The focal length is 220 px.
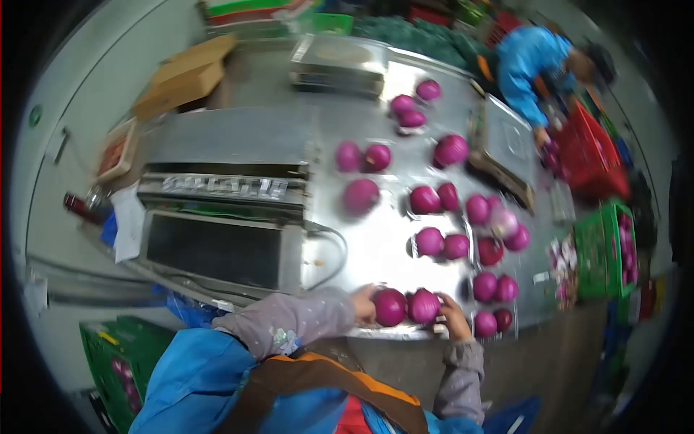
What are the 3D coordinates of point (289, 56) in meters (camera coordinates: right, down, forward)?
(-0.208, -0.544, 0.618)

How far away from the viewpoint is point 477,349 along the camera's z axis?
327 millimetres

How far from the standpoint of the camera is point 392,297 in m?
0.460

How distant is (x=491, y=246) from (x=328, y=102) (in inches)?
27.04

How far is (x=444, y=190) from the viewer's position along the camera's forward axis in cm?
57.6

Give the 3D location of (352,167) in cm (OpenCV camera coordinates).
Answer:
(0.9, -11.9, 57.8)

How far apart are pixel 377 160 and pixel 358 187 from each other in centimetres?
10.3

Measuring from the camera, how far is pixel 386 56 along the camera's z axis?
72.7 cm

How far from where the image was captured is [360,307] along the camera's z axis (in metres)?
0.421

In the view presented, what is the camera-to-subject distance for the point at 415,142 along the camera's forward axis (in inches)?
26.15

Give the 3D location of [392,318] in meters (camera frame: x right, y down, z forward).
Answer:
(0.097, 0.235, 0.448)

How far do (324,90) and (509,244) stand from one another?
2.475 ft

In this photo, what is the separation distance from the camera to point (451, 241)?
1.724 ft

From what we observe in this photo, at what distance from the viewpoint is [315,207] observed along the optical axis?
1.942 feet

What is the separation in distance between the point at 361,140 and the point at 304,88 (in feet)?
0.912

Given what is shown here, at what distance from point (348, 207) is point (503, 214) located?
41.9 cm

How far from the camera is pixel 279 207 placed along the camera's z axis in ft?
1.406
